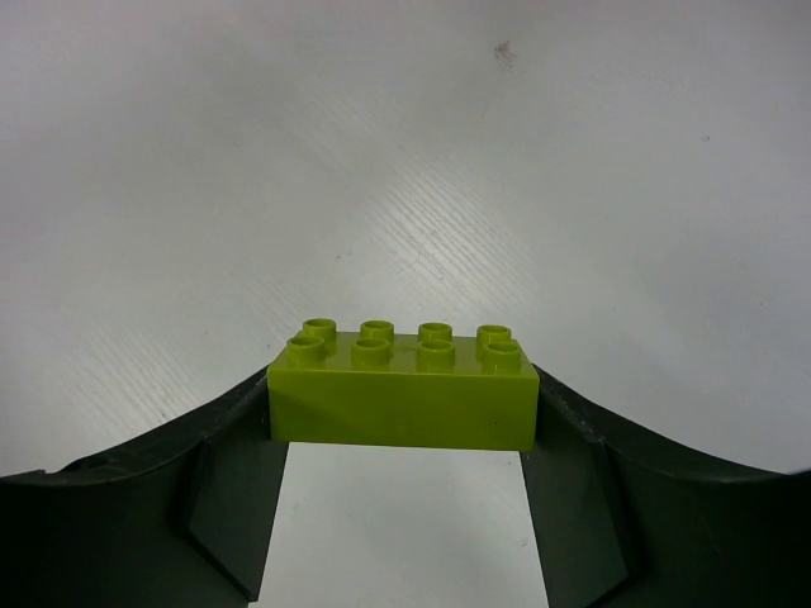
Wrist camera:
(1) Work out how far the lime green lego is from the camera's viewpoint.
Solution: 11.5 cm
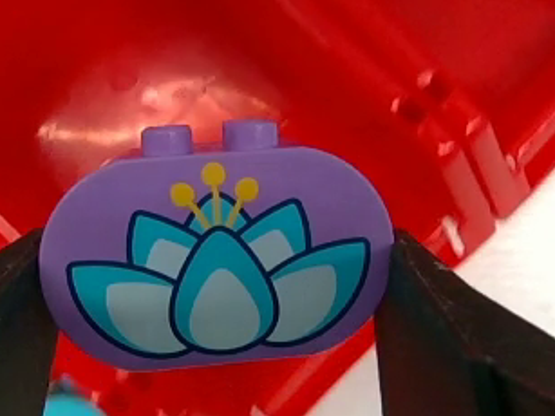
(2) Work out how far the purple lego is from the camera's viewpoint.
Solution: 12.2 cm
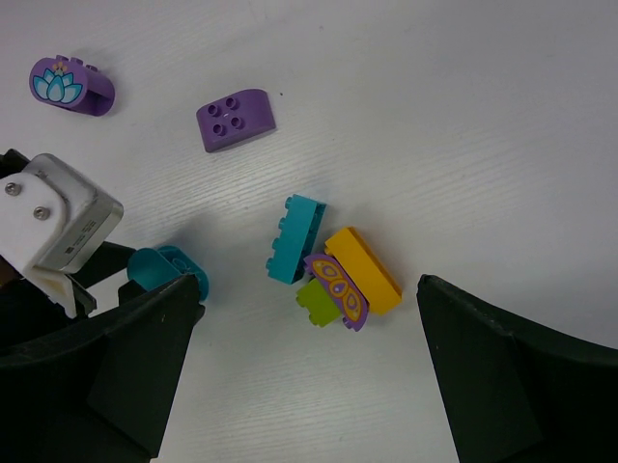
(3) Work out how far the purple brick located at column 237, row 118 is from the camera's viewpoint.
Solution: 29.1 cm
